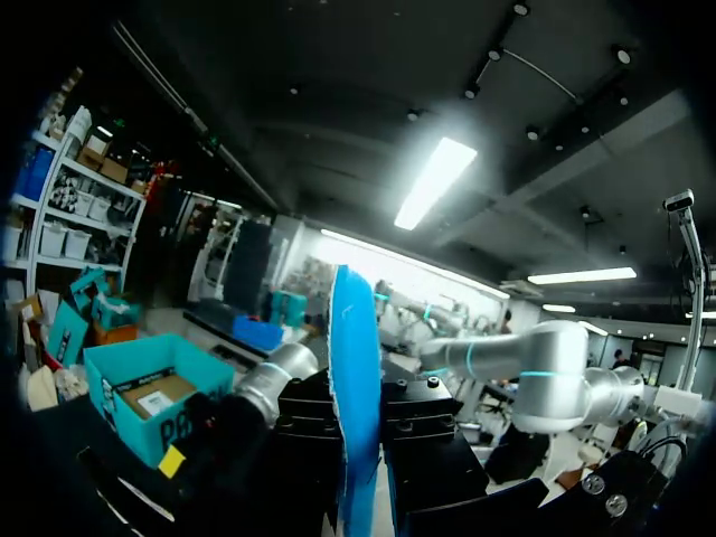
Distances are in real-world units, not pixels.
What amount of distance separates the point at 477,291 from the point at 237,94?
6785 mm

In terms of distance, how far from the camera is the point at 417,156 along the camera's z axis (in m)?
2.76

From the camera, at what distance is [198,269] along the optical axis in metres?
3.80

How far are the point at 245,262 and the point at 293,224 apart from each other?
4664 mm

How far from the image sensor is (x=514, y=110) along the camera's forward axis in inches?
59.50

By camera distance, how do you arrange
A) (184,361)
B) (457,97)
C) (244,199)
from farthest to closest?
(244,199), (457,97), (184,361)

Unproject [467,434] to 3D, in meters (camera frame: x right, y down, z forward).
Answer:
(0.797, 1.275, 1.482)

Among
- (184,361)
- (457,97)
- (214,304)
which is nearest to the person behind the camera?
(184,361)

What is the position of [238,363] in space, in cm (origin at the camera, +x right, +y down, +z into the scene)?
(-106.4, 70.3, 163.8)

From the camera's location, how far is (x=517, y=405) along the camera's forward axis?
0.908ft

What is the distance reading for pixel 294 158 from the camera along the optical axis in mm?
4191

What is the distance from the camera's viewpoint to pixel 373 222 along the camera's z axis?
19.681ft

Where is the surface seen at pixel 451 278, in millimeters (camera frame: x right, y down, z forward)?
(2205, 18, 6043)

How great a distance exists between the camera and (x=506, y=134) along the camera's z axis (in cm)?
188.1

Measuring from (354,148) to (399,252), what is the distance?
3.15 m

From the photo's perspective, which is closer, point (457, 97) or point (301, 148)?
point (457, 97)

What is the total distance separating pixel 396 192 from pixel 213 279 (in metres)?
3.93

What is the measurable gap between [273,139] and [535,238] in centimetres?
520.2

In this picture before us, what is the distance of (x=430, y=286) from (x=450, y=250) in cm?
110.8

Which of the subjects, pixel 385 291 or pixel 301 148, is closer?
pixel 385 291

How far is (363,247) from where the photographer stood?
6.18 metres

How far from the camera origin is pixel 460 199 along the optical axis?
373.2cm

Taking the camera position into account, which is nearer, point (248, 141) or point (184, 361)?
point (184, 361)
